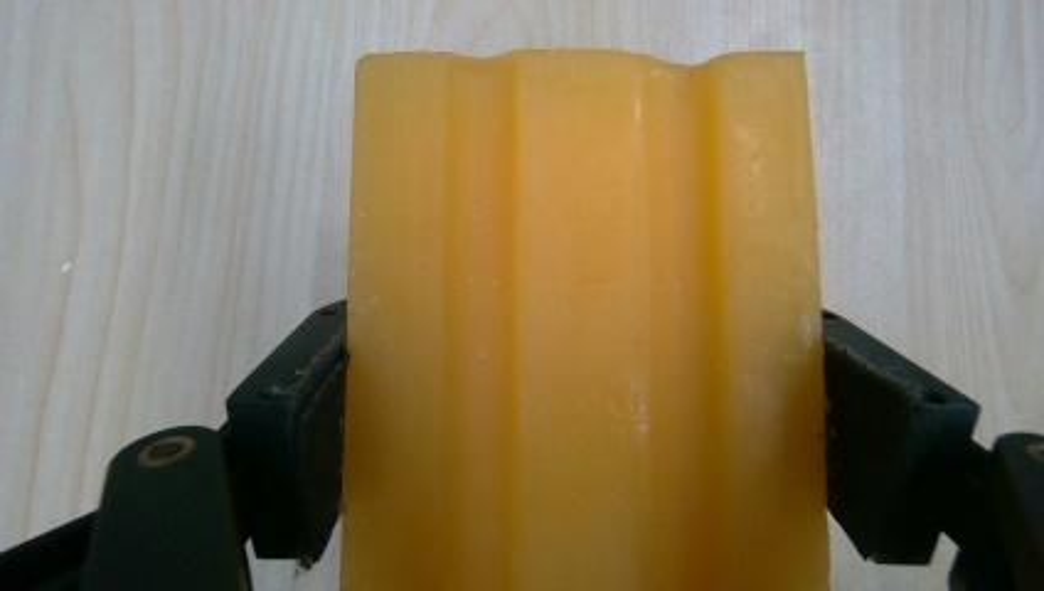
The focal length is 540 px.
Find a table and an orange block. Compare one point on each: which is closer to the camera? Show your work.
Table: pixel (171, 185), depth ≈ 17.0 cm
Orange block: pixel (579, 333), depth ≈ 7.4 cm
Depths: 7.4 < 17.0
Answer: orange block
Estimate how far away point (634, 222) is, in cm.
7.6
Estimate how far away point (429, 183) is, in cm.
7.8
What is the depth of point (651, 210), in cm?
7.7
